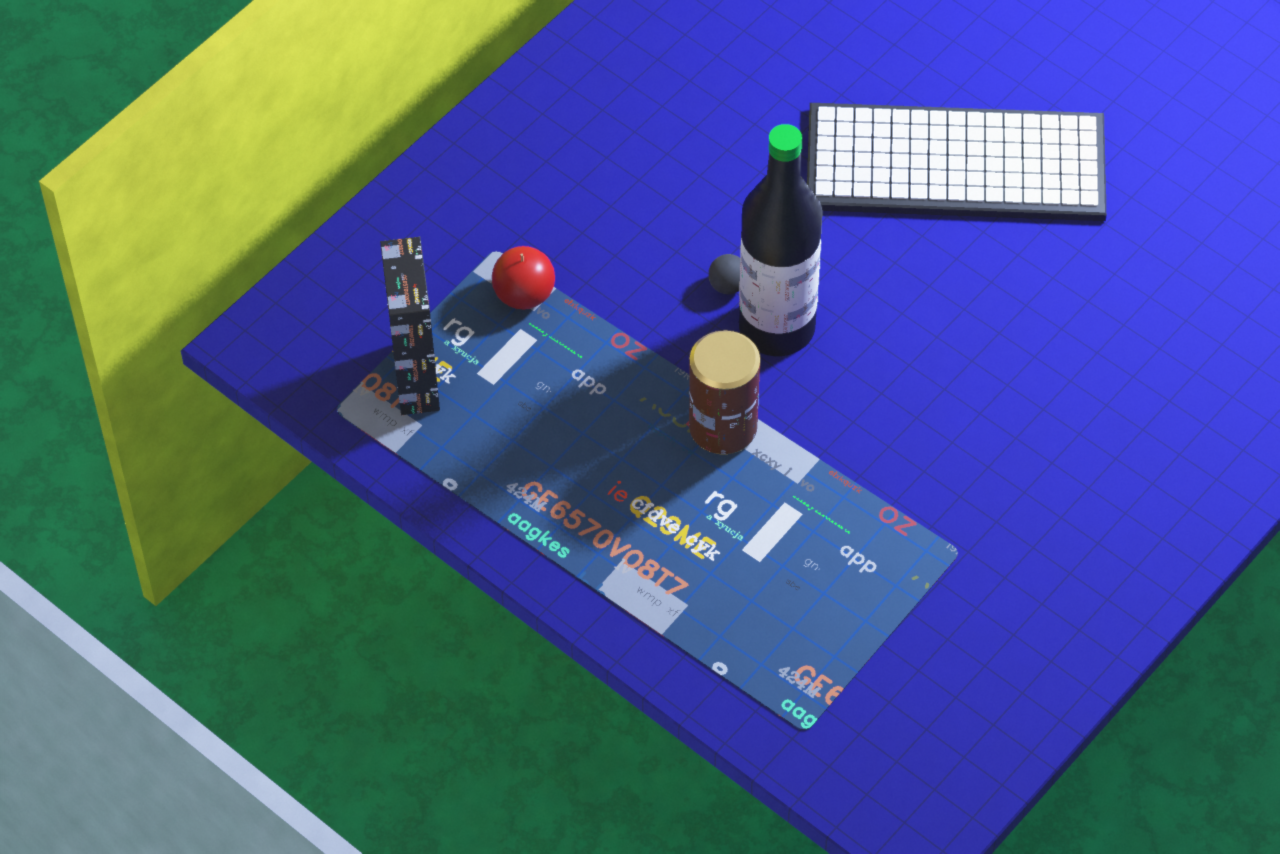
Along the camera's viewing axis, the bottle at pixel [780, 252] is 11 ft out.
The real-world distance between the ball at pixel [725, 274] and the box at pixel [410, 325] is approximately 1 ft.
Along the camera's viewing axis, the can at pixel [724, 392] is 11 ft out.
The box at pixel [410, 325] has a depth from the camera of 11 ft.
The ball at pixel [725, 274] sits 11 ft from the camera.
